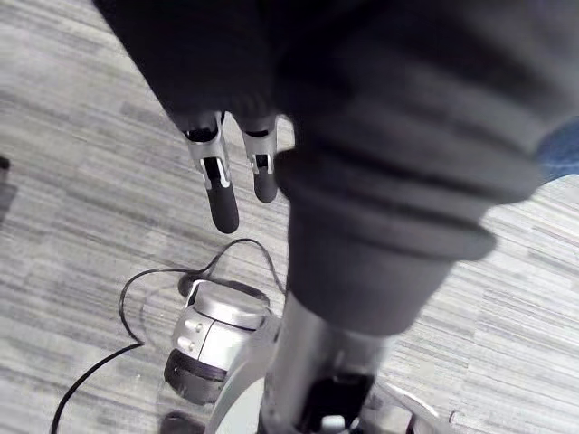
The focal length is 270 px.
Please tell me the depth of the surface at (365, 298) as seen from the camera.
The surface at (365, 298) has a depth from the camera of 0.069 m.
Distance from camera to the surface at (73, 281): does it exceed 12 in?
yes
